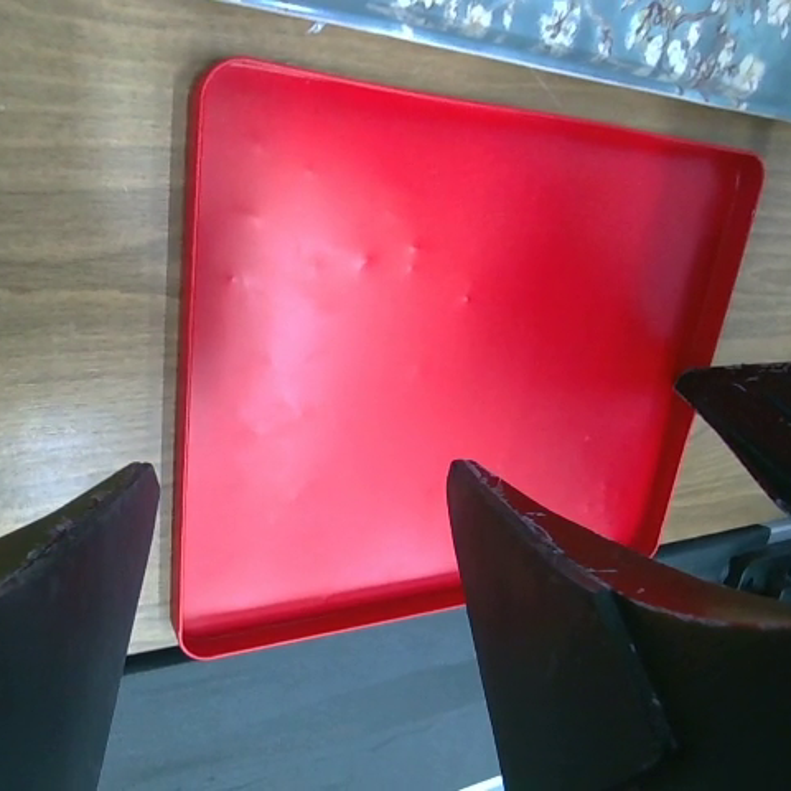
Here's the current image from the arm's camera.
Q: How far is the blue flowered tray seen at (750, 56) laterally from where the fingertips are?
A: right 181mm
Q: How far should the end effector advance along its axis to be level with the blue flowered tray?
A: 188mm
